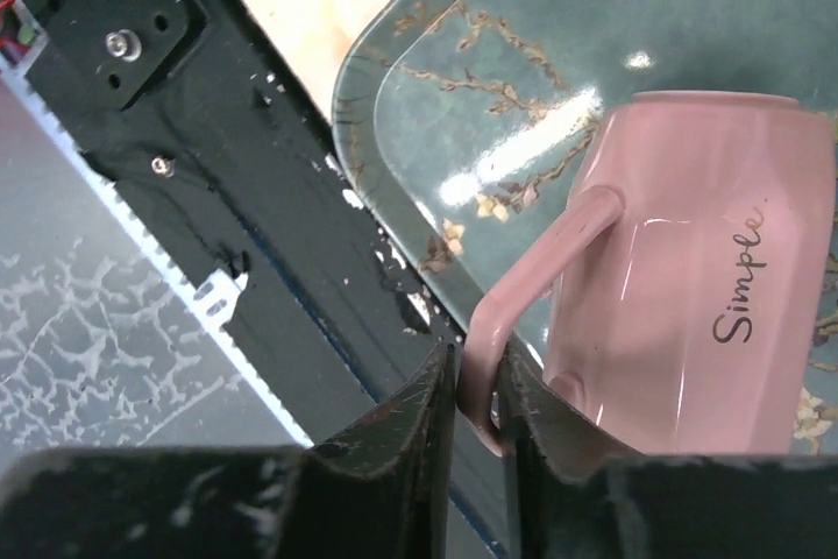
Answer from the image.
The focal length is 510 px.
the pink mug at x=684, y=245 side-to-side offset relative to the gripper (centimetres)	5.2 right
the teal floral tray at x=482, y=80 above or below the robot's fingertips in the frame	above
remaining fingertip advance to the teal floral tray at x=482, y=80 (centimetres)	11.0
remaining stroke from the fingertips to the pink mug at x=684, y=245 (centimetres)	0.8
